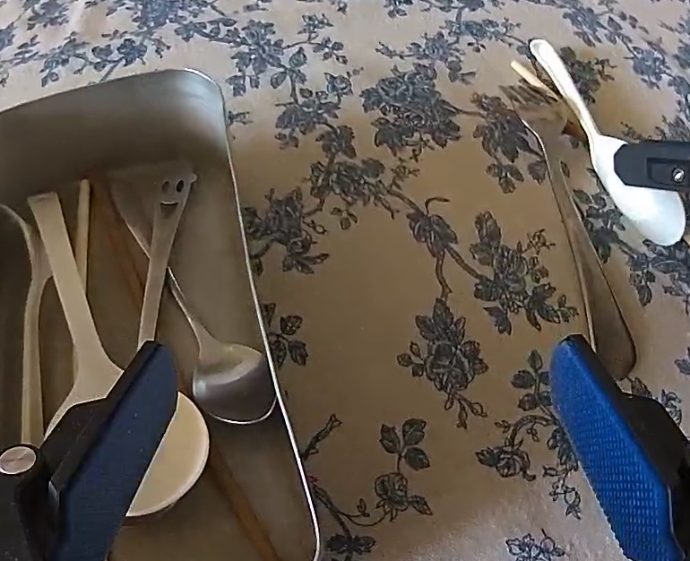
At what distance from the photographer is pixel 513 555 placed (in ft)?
0.534

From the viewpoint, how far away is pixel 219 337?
208mm

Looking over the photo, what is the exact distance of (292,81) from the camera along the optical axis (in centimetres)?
29.3

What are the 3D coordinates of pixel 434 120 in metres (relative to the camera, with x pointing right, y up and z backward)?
(0.046, 0.082, -0.274)

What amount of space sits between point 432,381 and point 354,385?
0.093 ft

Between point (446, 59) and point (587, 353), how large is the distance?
24.7cm

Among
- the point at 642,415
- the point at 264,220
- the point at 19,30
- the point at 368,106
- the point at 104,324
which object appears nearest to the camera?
the point at 642,415

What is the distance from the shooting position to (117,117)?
0.226 metres

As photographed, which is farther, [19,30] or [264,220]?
[19,30]

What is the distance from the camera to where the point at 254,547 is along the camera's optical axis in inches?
6.62

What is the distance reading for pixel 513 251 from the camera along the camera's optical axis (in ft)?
0.753

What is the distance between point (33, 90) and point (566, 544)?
1.211 ft

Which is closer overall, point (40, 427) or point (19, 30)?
point (40, 427)

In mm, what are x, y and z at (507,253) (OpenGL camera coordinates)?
(69, 11, -229)

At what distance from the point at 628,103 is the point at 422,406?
0.223 metres

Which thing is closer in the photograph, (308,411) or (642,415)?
(642,415)

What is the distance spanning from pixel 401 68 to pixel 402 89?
0.019 meters

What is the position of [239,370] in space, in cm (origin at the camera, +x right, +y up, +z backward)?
(-3.5, -3.0, -17.8)

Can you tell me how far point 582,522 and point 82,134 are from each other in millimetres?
259

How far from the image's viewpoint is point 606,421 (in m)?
0.088

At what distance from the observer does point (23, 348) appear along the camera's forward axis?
0.202m

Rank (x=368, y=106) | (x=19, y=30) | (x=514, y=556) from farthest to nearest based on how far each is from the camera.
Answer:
(x=19, y=30)
(x=368, y=106)
(x=514, y=556)

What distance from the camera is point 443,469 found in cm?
18.1
